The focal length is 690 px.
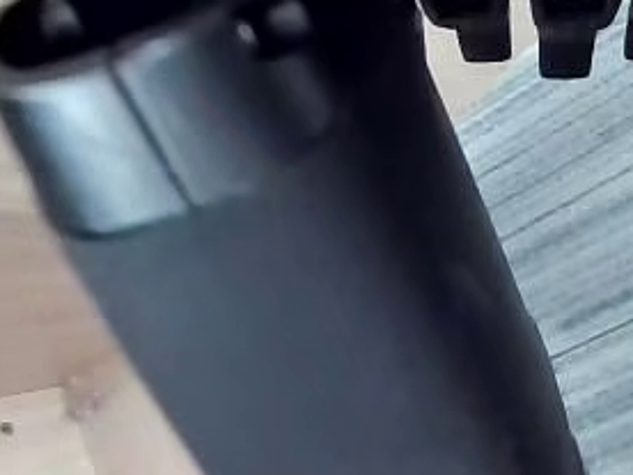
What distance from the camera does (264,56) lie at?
47 millimetres

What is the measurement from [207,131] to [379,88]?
1.3 centimetres

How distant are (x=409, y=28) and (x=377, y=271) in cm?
2.1

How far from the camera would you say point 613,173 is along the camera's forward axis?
56.4 cm

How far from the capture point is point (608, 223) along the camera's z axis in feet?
1.860

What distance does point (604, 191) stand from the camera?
1.867ft

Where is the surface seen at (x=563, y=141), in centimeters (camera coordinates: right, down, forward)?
(21.8, -8.7, 58.9)

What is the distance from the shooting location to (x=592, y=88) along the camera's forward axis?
57.4 centimetres

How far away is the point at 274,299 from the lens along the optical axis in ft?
0.171

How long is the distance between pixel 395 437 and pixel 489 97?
609 millimetres

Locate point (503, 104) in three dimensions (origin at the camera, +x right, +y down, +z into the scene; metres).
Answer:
(0.171, -0.124, 0.620)

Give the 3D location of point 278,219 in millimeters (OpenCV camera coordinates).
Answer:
(-2, -1, 50)

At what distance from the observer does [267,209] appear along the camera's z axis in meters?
0.049

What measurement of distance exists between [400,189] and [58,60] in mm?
24

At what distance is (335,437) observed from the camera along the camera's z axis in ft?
0.187

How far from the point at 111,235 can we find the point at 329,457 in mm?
24

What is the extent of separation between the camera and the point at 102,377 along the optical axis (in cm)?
76.3
